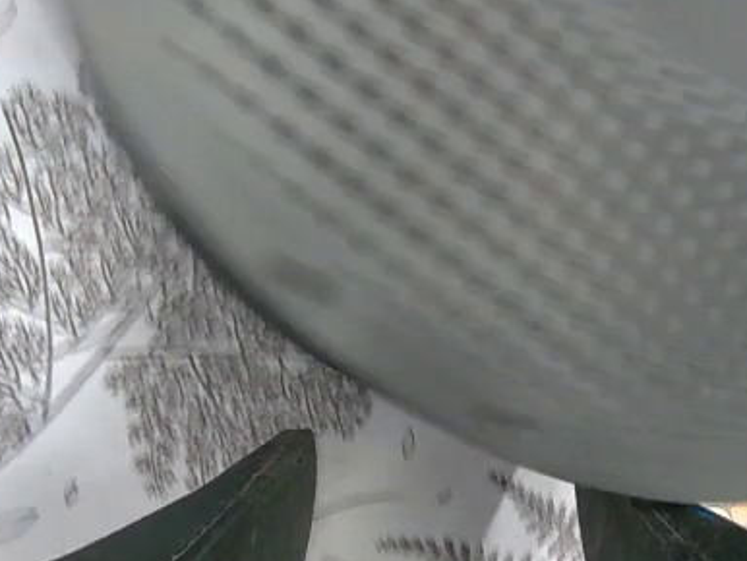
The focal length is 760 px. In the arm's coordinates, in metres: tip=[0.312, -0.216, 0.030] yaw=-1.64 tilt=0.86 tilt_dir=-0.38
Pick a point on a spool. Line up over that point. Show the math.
Spool: pixel (585, 178)
Where the gripper would land: (425, 440)
Gap right in the picture ≈ -0.003 m
Gap up in the picture ≈ 0.044 m
Picture right, in the arm's axes = (cos(yaw), sin(yaw)) = (cos(-1.64), sin(-1.64)) = (-0.069, -0.998)
Picture up, in the arm's axes = (-sin(yaw), cos(yaw)) = (0.998, -0.069)
Move = gap right · picture right + gap up · picture up = -0.003 · (-0.069, -0.998) + 0.044 · (0.998, -0.069) = (0.044, 0.000) m
Target = tip + move = (0.312, -0.216) + (0.044, 0.000) = (0.356, -0.216) m
Distance to move = √(0.044² + 0.000²) = 0.044 m
Lined up before moving (within 0.02 m)? 0.044 ≥ 0.02, so no
